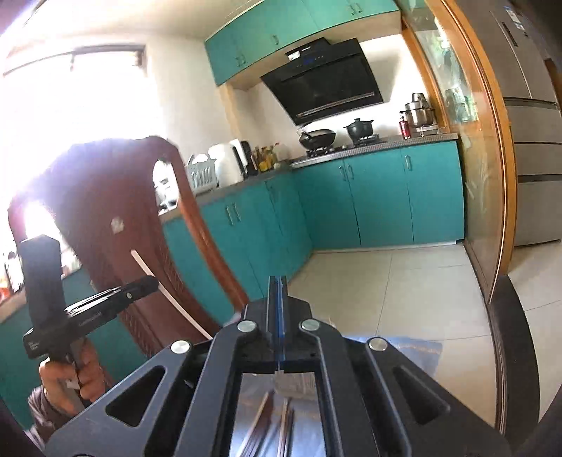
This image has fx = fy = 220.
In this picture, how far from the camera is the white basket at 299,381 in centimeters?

29.8 centimeters.

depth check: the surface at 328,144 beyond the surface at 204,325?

Yep.

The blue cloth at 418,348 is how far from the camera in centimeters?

31.9 centimeters.

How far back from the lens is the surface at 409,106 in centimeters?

127.8 centimeters.

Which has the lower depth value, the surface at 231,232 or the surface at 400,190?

The surface at 231,232.

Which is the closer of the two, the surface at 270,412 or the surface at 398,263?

The surface at 270,412.

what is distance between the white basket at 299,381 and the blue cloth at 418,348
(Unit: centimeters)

25.1 centimeters.

